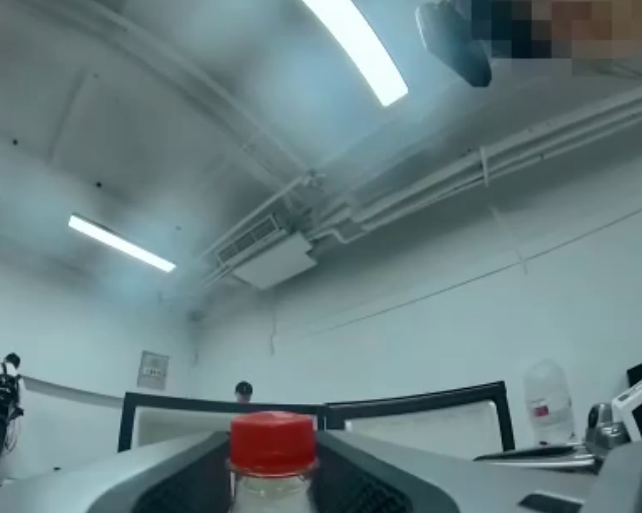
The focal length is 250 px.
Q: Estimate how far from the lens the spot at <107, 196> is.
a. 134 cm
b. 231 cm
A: b. 231 cm
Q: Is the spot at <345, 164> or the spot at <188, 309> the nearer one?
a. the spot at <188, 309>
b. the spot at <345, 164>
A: b. the spot at <345, 164>
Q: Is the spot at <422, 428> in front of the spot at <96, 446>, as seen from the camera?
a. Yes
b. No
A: a. Yes
